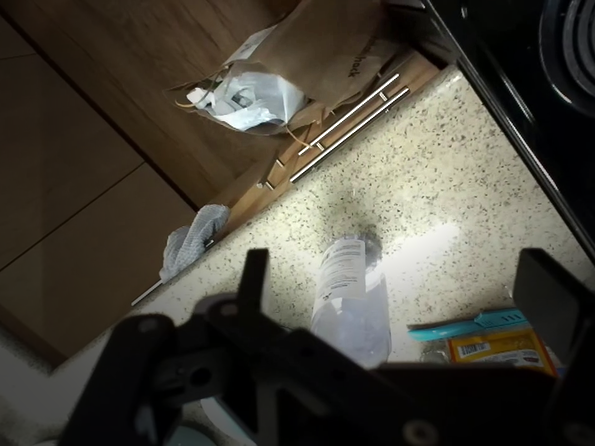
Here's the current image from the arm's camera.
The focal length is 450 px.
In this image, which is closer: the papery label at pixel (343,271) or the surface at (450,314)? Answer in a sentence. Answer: Comparing the papery label at pixel (343,271) and the surface at (450,314), the smaller distance from the camera belongs to the papery label at pixel (343,271).
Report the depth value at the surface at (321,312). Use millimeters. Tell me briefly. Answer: The depth of the surface at (321,312) is 453 millimetres.
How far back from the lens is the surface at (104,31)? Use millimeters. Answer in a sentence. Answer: From the lens, the surface at (104,31) is about 1340 millimetres away.
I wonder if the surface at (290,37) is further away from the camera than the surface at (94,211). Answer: No
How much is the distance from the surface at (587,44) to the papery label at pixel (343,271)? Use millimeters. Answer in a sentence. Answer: Taking depth into account, the surface at (587,44) and the papery label at pixel (343,271) are 316 millimetres apart.
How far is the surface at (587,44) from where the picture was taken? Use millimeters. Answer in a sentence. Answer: Measured from the camera, the surface at (587,44) is 407 millimetres away.
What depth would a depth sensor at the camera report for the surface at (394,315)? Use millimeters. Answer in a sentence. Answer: From the viewpoint of this photo, the surface at (394,315) is 631 millimetres away.
